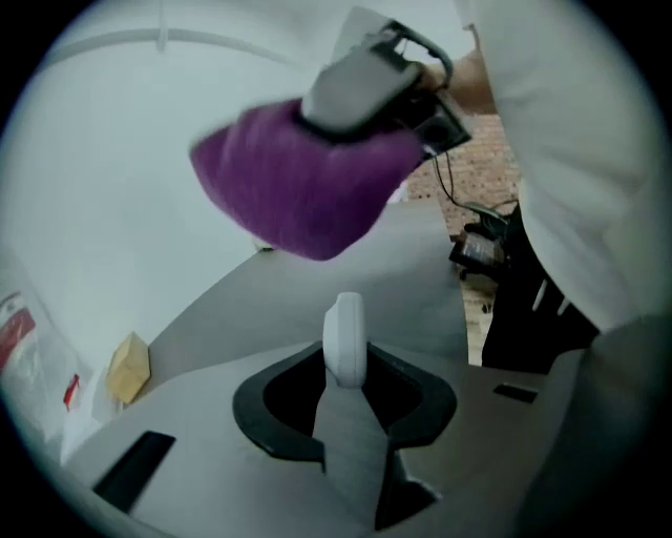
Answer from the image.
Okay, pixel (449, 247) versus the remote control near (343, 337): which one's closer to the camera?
Pretty sure it's the remote control near (343, 337).
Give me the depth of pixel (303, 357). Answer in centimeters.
6.3 cm from the camera.
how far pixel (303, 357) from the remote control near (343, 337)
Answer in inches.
About 0.8 in, straight-line.
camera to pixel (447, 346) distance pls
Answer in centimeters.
Looks like 14.1 cm.
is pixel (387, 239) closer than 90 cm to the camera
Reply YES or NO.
YES
